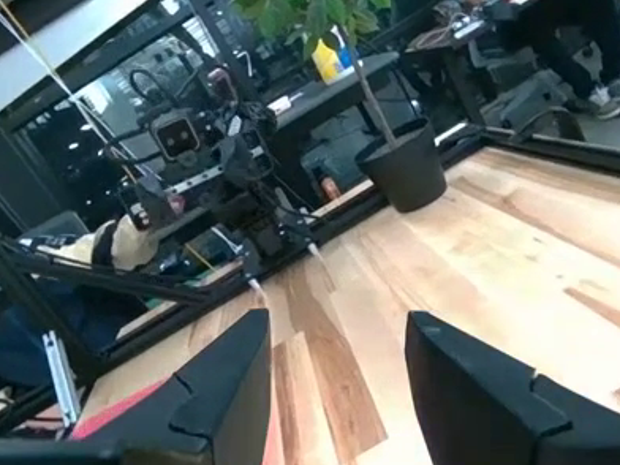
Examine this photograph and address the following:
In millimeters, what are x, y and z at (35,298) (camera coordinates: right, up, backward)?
(-434, -104, -788)

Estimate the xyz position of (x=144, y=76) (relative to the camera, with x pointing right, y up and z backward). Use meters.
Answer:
(-1.122, 1.055, -3.430)

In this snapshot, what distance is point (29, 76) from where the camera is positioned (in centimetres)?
337.1

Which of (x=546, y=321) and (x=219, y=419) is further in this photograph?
(x=546, y=321)

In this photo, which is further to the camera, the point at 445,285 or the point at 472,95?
the point at 472,95

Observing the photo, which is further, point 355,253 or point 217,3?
point 217,3

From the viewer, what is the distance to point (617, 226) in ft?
1.51

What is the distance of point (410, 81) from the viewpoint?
3.33 meters

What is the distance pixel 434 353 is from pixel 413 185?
25.76 inches

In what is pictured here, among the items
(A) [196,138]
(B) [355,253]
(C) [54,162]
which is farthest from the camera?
(C) [54,162]

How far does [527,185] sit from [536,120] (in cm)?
14.5

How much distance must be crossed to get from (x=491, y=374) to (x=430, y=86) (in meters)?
3.52

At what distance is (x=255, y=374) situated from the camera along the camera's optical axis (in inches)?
3.25

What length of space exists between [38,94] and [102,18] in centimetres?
68.4

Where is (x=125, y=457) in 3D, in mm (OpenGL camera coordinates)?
(-14, -17, -38)

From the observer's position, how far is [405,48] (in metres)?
3.02

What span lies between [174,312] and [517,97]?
318.2cm

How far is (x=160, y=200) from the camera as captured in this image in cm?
58.0

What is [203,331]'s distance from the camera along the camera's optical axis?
77.5 cm

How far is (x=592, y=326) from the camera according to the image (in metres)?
0.38

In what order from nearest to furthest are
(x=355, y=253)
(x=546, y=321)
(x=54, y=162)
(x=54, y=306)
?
1. (x=546, y=321)
2. (x=355, y=253)
3. (x=54, y=306)
4. (x=54, y=162)

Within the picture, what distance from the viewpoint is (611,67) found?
9.958 feet

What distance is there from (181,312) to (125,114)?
301.4 centimetres
